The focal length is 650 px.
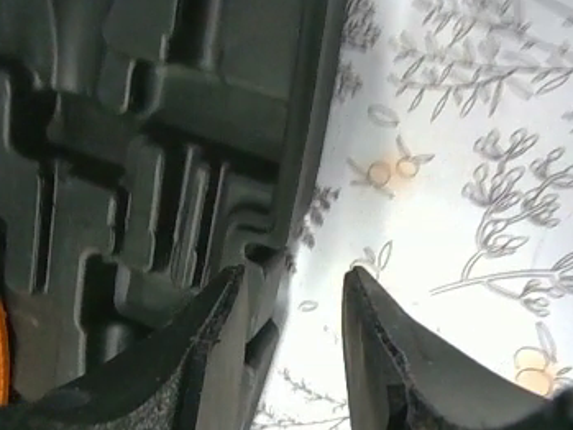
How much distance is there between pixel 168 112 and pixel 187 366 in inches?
4.92

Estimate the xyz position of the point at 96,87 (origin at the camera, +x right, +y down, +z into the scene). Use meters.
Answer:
(-0.060, -0.040, 0.203)

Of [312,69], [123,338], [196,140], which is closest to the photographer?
[312,69]

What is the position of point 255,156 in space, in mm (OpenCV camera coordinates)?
(-9, -17, 191)

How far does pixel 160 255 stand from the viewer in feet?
0.666

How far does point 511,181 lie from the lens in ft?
0.591

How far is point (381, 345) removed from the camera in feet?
0.312

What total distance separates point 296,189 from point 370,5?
0.184 feet

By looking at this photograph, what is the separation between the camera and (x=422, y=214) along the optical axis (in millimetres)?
193

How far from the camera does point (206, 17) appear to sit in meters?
0.175

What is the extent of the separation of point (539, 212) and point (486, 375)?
0.352 feet

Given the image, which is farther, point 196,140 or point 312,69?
point 196,140

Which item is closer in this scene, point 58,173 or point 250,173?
point 250,173

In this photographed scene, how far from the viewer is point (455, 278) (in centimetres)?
19.6

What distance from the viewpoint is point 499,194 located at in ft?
0.599

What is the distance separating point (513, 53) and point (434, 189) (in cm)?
4.4

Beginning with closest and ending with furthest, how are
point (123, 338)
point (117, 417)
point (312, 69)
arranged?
point (117, 417)
point (312, 69)
point (123, 338)

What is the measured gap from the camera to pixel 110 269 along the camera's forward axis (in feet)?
0.724

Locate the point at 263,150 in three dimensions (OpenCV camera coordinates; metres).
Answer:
(-0.007, -0.019, 0.190)

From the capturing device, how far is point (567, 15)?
162mm

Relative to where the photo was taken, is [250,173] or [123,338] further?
[123,338]

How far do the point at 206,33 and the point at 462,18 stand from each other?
0.230 feet

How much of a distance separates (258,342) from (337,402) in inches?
1.48
